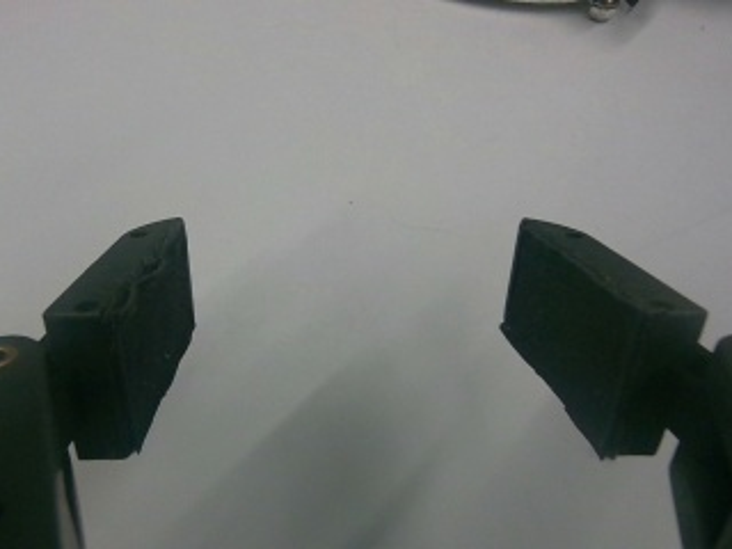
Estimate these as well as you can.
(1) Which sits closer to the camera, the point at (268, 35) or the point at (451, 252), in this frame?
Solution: The point at (451, 252) is nearer.
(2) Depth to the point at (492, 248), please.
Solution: It's about 6.4 in away.
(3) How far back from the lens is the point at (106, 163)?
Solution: 7.1 in or so.
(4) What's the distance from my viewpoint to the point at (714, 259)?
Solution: 6.4 in or so.
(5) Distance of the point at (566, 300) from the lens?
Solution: Somewhere near 3.6 in.
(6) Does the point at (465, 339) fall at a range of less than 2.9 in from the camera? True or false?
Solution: False.
